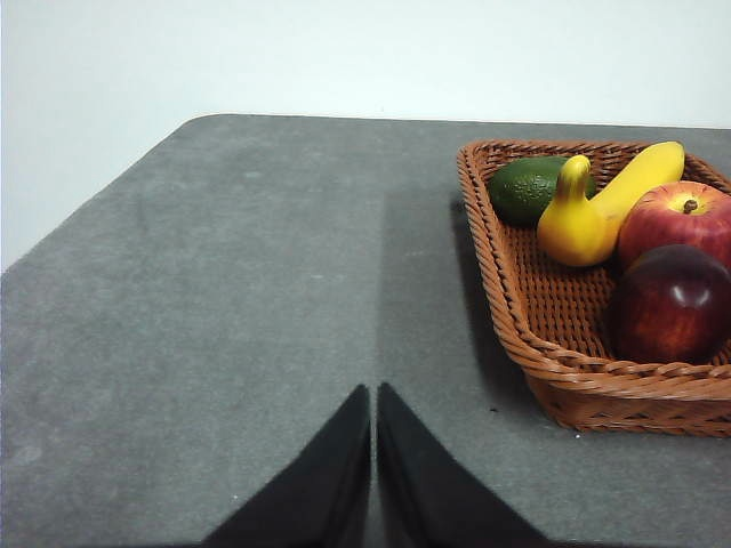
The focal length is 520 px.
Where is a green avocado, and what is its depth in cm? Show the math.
Pixel: (527, 186)
Edges: (507, 222), (532, 157)
Apparent size = √((532 - 507)² + (222 - 157)²) = 70 px
Actual size ≈ 5.5 cm
Depth = focal length · actual size / apparent size = 520 · 5.5 / 70 = 40.9 cm
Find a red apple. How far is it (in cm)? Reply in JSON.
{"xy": [682, 217], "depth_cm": 30.7}
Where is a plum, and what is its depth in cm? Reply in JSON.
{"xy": [669, 304], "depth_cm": 25.0}
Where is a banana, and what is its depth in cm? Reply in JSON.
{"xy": [639, 177], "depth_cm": 37.6}
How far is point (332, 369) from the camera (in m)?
0.297
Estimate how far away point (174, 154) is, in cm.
59.1
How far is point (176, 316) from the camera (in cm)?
33.5
